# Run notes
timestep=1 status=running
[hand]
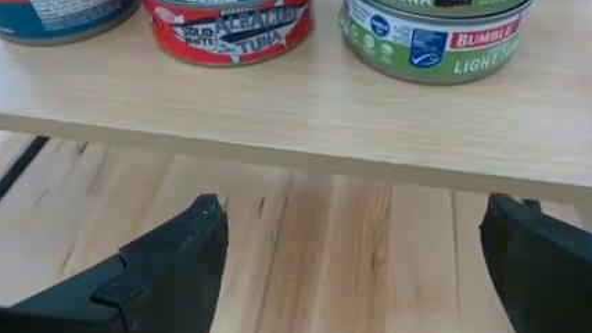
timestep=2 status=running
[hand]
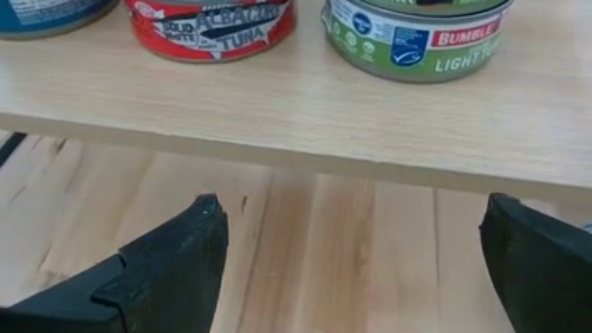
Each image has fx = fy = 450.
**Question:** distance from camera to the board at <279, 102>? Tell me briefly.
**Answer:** 204 mm or so.

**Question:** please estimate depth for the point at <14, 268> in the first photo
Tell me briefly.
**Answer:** Somewhere near 342 mm.

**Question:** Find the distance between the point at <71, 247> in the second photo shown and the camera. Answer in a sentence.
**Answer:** It's about 345 mm away.

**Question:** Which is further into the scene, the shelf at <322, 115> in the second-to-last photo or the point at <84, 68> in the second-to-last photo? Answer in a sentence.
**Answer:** The point at <84, 68> in the second-to-last photo lies farther out.

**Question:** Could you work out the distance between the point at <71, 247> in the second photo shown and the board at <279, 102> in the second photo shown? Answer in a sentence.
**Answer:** It comes to 232 mm.

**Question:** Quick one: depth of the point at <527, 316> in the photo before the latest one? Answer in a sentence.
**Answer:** It's 87 mm away.

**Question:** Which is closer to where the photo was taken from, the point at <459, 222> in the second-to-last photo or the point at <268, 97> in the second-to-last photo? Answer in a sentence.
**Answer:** It's the point at <268, 97> in the second-to-last photo.

